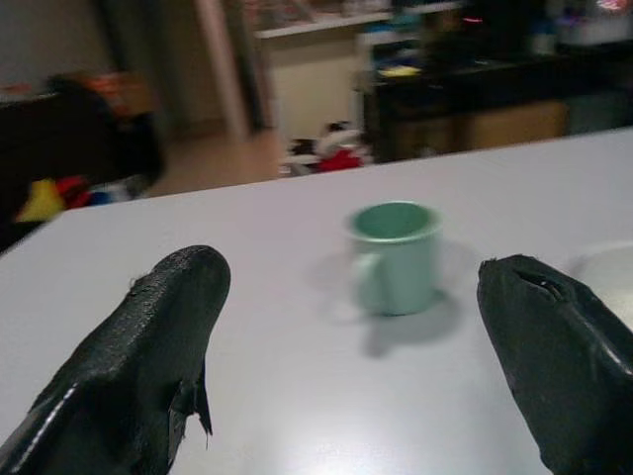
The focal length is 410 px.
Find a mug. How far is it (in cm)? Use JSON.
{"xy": [392, 286], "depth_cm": 35.1}
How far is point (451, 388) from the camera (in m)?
0.282
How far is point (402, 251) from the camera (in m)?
0.336
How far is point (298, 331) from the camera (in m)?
0.359
